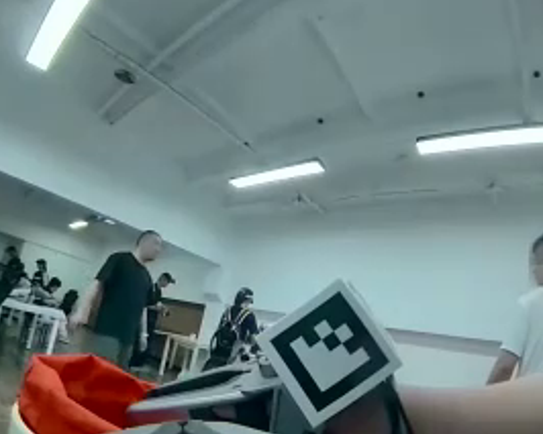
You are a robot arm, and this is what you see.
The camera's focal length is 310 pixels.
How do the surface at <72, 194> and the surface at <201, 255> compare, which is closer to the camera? That's the surface at <72, 194>.
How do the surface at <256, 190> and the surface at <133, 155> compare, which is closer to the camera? That's the surface at <133, 155>.
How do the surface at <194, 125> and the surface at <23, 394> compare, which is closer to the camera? That's the surface at <23, 394>.
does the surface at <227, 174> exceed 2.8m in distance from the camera Yes
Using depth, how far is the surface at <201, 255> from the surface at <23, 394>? It's about 4.86m.
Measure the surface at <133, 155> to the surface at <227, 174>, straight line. About 1.37m.
